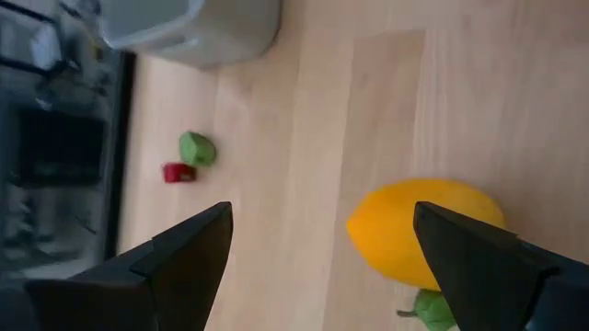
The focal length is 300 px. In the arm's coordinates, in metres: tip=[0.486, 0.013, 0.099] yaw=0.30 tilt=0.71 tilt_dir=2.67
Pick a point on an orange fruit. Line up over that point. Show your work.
Orange fruit: at (391, 228)
Where the gripper would land: (370, 216)
Offset right in the picture ~ 0.012 m
Offset up in the picture ~ -0.006 m
Picture right, in the arm's axes = (cos(yaw), sin(yaw)) = (cos(0.30), sin(0.30)) = (0.955, 0.296)
Picture up, in the arm's axes = (-sin(yaw), cos(yaw)) = (-0.296, 0.955)
Move = offset right * picture right + offset up * picture up = 0.012 * (0.955, 0.296) + (-0.006) * (-0.296, 0.955) = (0.013, -0.002) m
Goal = tip + move = (0.486, 0.013) + (0.013, -0.002) = (0.499, 0.011) m
Distance to move = sqrt(0.013**2 + (-0.002)**2) = 0.013 m
Already lined up (within 0.02 m)? 0.013 < 0.02, so yes
